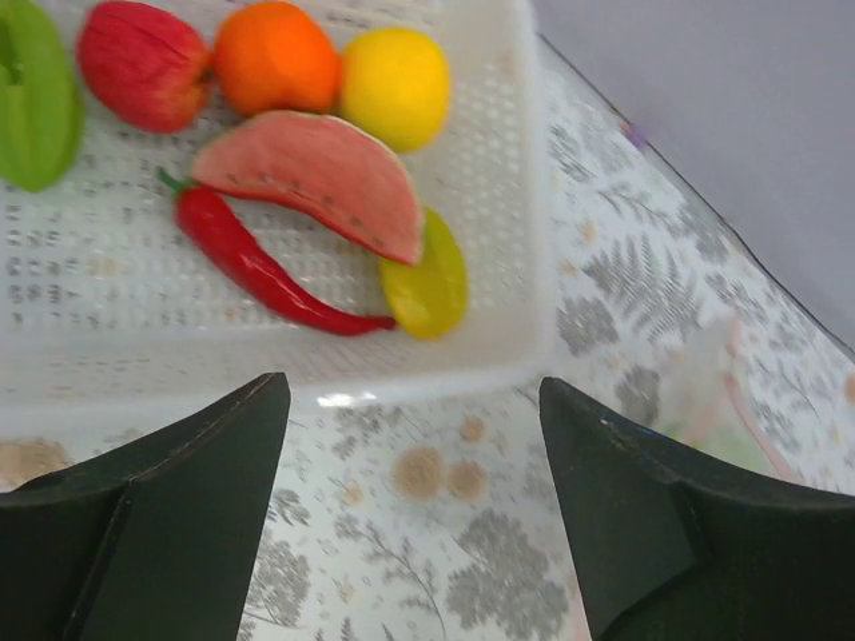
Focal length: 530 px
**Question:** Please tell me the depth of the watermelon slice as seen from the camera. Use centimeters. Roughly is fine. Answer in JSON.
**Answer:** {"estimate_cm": 32}

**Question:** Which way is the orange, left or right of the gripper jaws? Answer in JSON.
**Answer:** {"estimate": "left"}

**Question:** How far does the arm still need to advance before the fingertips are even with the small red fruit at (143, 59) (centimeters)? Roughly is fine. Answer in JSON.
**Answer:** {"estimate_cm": 20}

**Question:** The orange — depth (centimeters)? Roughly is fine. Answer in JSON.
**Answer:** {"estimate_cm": 29}

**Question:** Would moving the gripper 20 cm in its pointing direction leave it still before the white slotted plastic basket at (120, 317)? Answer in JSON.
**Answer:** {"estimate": false}

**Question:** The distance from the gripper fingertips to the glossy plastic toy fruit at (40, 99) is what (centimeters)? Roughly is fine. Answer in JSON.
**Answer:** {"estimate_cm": 26}

